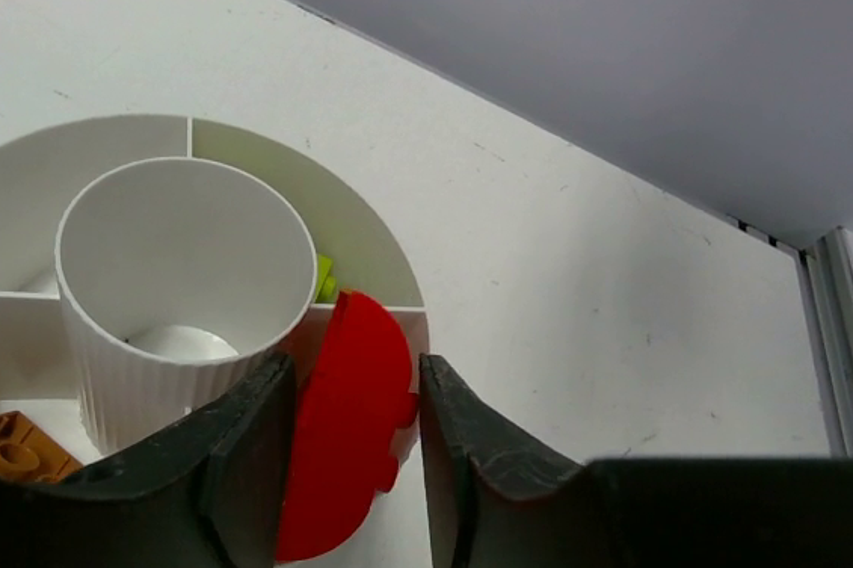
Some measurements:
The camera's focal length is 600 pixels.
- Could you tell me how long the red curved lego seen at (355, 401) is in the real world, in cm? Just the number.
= 6.3
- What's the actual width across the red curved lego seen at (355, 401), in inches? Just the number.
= 0.9
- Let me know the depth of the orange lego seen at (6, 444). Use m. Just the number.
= 0.168
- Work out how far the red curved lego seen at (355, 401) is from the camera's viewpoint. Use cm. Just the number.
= 14.1
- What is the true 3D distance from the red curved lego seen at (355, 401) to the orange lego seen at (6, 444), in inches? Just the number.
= 4.2
